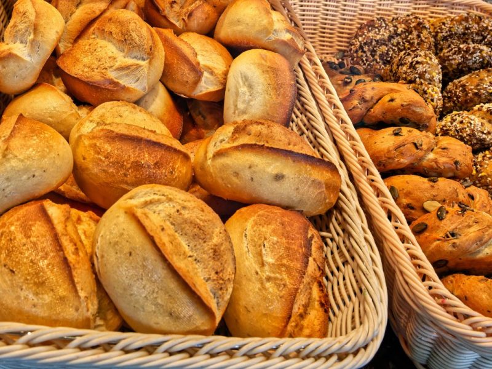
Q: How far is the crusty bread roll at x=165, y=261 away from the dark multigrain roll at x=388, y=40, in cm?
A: 45.6 centimetres
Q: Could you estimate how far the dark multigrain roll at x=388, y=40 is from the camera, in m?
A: 0.736 metres
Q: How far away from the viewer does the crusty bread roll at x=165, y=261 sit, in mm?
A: 387 millimetres
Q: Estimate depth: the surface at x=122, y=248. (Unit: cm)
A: 39.2 centimetres
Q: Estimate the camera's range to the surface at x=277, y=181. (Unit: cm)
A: 46.4 centimetres
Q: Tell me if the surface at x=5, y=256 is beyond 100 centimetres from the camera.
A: No
